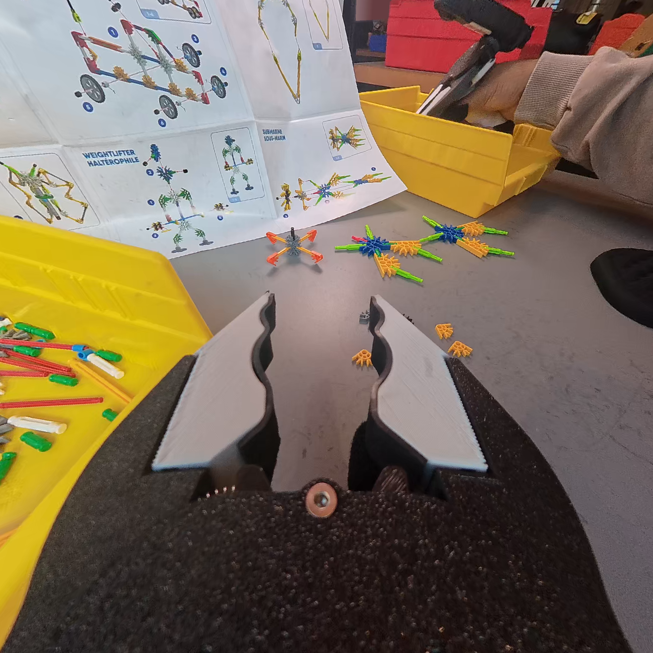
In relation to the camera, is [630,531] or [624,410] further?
[624,410]

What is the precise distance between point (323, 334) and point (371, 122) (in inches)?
14.83

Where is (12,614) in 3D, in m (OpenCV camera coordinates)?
(-0.107, 0.098, 0.094)

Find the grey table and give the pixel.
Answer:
(512, 406)

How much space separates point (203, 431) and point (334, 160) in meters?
0.42

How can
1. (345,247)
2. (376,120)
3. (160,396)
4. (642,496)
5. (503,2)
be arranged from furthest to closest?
(503,2)
(376,120)
(345,247)
(642,496)
(160,396)

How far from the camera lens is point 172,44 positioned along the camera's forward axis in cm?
25.9

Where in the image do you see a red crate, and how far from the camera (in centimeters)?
(424, 35), 57.1 centimeters

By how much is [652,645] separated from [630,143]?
0.47 m

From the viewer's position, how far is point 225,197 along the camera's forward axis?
1.120 ft

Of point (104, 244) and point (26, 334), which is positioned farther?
point (26, 334)

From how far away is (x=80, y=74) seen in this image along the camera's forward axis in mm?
229

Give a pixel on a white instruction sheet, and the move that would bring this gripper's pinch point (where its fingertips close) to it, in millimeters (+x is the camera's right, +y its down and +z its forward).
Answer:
[177,123], offset (-153, -193, 128)

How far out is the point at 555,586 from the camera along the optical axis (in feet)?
0.15

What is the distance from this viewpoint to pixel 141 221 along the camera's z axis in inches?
12.48

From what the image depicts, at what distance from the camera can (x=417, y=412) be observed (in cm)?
7.5

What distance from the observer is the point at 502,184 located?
13.27 inches

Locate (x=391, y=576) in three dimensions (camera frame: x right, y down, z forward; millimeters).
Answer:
(10, 39, 43)

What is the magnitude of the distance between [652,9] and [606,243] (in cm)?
507.0

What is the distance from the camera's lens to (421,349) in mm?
98
